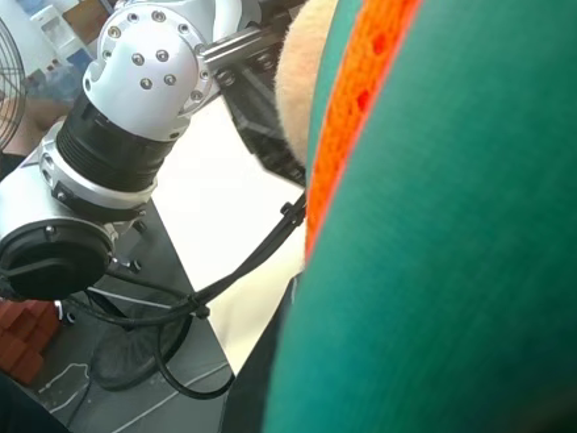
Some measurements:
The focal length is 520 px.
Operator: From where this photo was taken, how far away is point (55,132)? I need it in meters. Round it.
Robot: Approx. 0.29 m.
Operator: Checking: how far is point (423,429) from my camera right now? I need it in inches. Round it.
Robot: Approx. 2 in.
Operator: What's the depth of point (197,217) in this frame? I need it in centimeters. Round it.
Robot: Approx. 56 cm.
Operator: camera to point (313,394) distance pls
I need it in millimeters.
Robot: Approx. 61 mm.
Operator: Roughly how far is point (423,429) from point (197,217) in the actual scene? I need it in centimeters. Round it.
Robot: Approx. 52 cm.
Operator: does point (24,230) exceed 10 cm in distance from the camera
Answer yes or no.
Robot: Yes.
